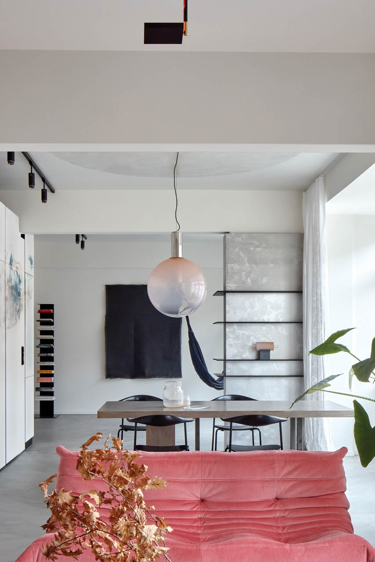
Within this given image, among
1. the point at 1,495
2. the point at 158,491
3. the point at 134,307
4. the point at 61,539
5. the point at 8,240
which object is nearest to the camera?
the point at 61,539

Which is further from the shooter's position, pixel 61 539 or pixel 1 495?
pixel 1 495

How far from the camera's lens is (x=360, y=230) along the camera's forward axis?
7.54m

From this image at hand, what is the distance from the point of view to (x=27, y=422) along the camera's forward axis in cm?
793

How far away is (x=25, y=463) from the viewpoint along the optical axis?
6.93m

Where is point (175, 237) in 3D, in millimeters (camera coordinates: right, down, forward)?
(-94, -343, 5368)

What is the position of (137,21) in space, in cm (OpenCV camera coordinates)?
(-26, -137, 361)

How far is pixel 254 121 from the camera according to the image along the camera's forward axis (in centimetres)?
401

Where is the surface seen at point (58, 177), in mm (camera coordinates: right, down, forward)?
(-1302, -1047, 6943)

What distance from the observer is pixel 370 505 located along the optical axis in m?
5.28

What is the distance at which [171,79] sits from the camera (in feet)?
13.1

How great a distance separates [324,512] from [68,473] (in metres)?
1.34

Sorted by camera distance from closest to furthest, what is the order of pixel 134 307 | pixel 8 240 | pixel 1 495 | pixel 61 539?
pixel 61 539, pixel 1 495, pixel 8 240, pixel 134 307

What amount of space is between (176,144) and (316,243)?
3443 mm

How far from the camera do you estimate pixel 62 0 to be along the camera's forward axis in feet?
11.0

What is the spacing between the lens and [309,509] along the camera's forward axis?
146 inches

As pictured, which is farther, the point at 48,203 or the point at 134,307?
the point at 134,307

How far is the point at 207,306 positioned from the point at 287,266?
3176mm

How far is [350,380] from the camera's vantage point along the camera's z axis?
6755 millimetres

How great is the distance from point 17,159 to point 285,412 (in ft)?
10.5

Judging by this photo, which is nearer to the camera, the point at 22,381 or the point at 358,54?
the point at 358,54

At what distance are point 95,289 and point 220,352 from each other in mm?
2170

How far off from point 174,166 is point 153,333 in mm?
4746
